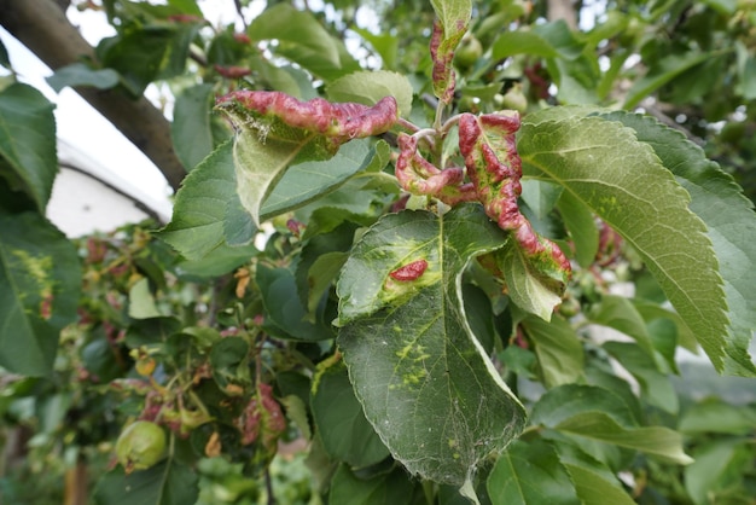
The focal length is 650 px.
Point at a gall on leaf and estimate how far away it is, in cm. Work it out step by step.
Location: (318, 114)
Edge pixels: (219, 102), (393, 123)
Apparent size = √((393 − 219)² + (123 − 102)²) = 175 px
Actual size ≈ 4.6 cm
Depth = focal length × actual size / apparent size = 650 × 4.6 / 175 = 17.1 cm
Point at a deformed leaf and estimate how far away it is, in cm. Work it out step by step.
Location: (424, 344)
Edge pixels: (400, 214), (451, 482)
Apparent size = √((451 − 400)² + (482 − 214)²) = 273 px
Actual size ≈ 7.8 cm
Depth = focal length × actual size / apparent size = 650 × 7.8 / 273 = 18.6 cm
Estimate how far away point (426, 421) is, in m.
0.181
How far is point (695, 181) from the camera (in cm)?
21.2
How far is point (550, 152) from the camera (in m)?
0.209
